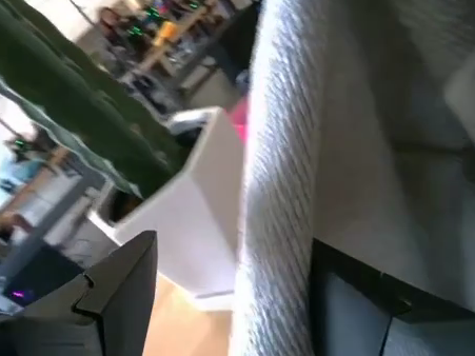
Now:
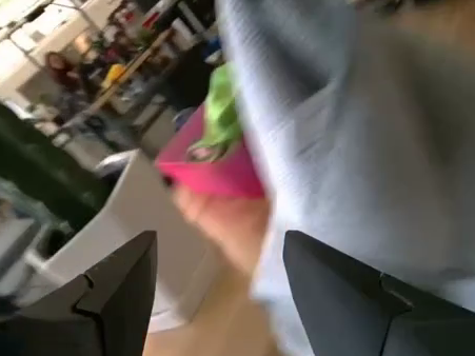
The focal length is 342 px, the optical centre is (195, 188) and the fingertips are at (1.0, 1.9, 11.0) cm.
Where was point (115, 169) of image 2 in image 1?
[190, 127]
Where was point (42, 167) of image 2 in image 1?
[115, 121]
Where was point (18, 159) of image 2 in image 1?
[86, 109]
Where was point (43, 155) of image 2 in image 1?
[116, 107]
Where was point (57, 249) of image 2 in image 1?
[125, 212]
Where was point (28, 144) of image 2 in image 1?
[98, 93]
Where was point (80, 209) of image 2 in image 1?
[152, 170]
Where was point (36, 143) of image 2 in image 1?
[106, 92]
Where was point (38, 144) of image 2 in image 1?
[108, 94]
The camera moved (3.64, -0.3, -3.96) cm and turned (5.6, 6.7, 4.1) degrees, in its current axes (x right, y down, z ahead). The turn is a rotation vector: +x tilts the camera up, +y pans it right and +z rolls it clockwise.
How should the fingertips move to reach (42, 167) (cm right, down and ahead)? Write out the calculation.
Match in image 1: (115, 121)
Lens distortion: small
Corrected for the turn = (115, 121) rotated by (-5.6, -6.7, -4.1) degrees = (69, 161)
Disparity in x = 69 - 42 = 27 px
Pixels from centre = 69 - 195 = -126 px
Depth = (focal length * move right - pixels from centre * move ahead) / disparity = (342 * 3.64 - (-126) * (-3.96)) / 27 = (1244.88 - 498.96) / 27 = 745.92 / 27 = 27.6 cm
Right of the camera = (x - centre x) * depth / focal length = (42 - 195) * 27.6 / 342 = -12.3 cm
Down from the camera = (y - centre y) * depth / focal length = (167 - 188) * 27.6 / 342 = -1.7 cm
Offset = (right, down, depth) - fingertips = (-12.3, -1.7, 27.6) - (1.0, 1.9, 11.0) = (-13.3, -3.6, 16.6) cm
If I closed now, would that point be between the fingertips? no
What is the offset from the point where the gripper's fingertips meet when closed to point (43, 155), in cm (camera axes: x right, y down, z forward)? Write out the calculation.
Match in image 1: (116, 107)
Lens distortion: small
Corrected for the turn = (116, 107) rotated by (-5.6, -6.7, -4.1) degrees = (70, 147)
Disparity in x = 70 - 43 = 27 px
Pixels from centre = 70 - 195 = -125 px
Depth = (focal length * move right - pixels from centre * move ahead) / disparity = (342 * 3.64 - (-125) * (-3.96)) / 27 = (1244.88 - 495) / 27 = 749.88 / 27 = 27.8 cm
Right of the camera = (x - centre x) * depth / focal length = (43 - 195) * 27.8 / 342 = -12.4 cm
Down from the camera = (y - centre y) * depth / focal length = (155 - 188) * 27.8 / 342 = -2.7 cm
Offset = (right, down, depth) - fingertips = (-12.4, -2.7, 27.8) - (1.0, 1.9, 11.0) = (-13.4, -4.6, 16.8) cm
If I closed now, would that point be between the fingertips? no
